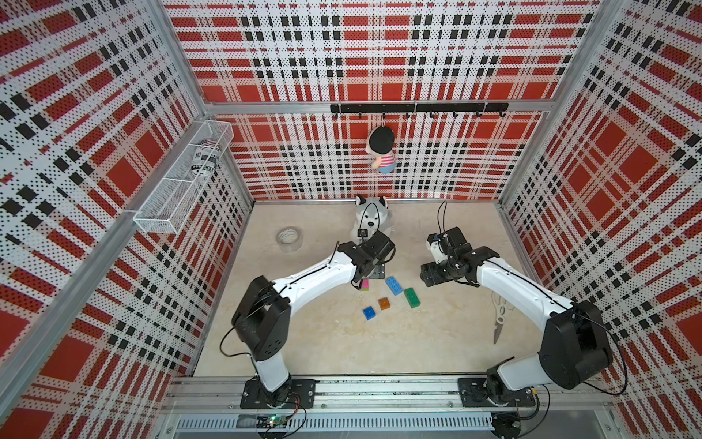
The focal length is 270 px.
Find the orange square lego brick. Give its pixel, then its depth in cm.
(384, 303), 91.1 cm
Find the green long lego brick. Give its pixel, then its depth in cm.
(410, 294), 93.6 cm
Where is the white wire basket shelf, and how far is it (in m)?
(165, 209), 0.696 m
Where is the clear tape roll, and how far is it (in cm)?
(290, 240), 109.3 cm
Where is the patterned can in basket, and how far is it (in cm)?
(207, 154), 79.0 cm
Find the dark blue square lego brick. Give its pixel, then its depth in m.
(369, 313), 0.891 m
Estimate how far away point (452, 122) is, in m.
0.989
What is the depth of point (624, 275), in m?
0.699
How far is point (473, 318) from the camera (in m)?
0.889
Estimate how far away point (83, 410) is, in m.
0.535
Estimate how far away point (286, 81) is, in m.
0.864
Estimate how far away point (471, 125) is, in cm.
99.9
